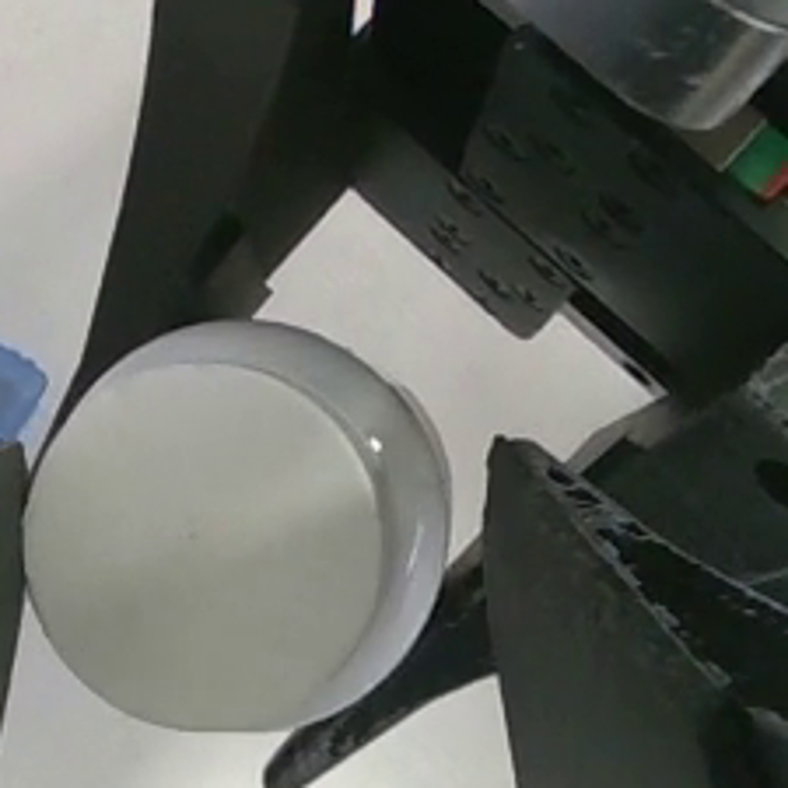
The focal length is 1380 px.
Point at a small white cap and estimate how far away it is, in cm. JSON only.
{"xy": [236, 523], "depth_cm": 14.5}
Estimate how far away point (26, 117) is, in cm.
44.7
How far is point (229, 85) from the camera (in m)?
0.16
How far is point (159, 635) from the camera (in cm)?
14.5
